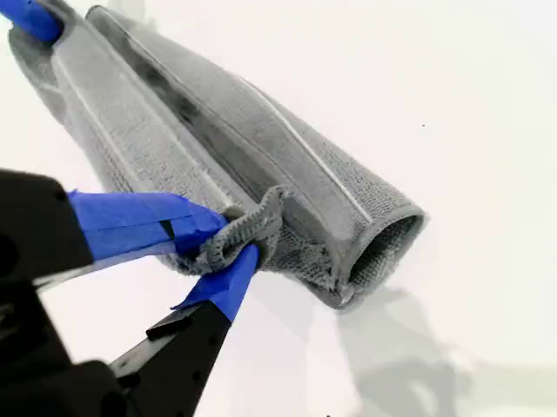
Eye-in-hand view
Q1. The spot at x=510, y=310 is how far from the camera? (Unit: m)
A1. ~0.16 metres

Q2. The spot at x=345, y=80 is how far from the camera? (Unit: m)
A2. ~0.20 metres

Q3. The spot at x=468, y=239 is how far from the camera? (Unit: m)
A3. ~0.17 metres

Q4. The spot at x=216, y=16 is how far from the camera? (Unit: m)
A4. ~0.25 metres

Q5. The spot at x=372, y=149 is how far from the camera? (Unit: m)
A5. ~0.19 metres

